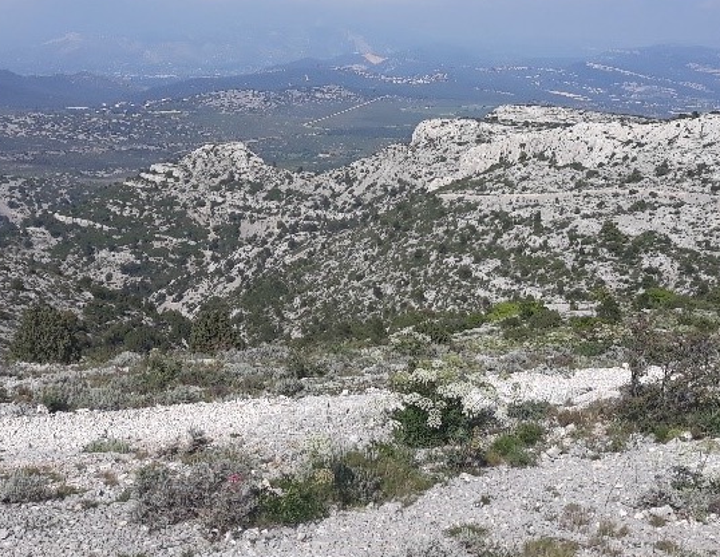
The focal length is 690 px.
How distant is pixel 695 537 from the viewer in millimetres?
8980

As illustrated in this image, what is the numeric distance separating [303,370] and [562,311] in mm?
19674

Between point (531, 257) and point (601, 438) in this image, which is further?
point (531, 257)

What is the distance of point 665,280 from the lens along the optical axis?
138 feet

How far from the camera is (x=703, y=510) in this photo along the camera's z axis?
952cm

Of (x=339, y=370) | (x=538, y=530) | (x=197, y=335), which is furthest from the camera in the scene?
(x=197, y=335)

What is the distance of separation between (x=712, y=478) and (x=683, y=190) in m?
51.3

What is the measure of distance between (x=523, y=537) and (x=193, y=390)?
10.1 metres

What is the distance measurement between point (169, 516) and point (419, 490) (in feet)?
12.3

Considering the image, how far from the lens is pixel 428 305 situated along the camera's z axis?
47.0 m

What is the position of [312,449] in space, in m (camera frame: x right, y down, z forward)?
(-0.80, 2.82, 11.67)

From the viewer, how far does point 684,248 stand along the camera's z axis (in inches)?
1784

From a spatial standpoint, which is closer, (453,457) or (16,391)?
(453,457)

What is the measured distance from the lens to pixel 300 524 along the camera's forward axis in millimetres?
9742

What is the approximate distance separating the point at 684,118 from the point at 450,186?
2473 centimetres

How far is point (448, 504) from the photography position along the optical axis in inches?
409

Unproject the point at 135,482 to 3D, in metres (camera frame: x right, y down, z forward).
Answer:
(-3.42, 3.11, 10.65)

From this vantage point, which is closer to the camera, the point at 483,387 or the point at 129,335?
the point at 483,387

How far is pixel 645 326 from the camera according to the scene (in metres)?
15.6

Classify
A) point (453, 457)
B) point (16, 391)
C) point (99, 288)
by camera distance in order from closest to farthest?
1. point (453, 457)
2. point (16, 391)
3. point (99, 288)

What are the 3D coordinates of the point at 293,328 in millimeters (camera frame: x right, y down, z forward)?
(-4878, 3657, 51004)

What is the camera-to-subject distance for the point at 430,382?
1334 centimetres

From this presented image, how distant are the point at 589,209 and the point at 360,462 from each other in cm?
4780
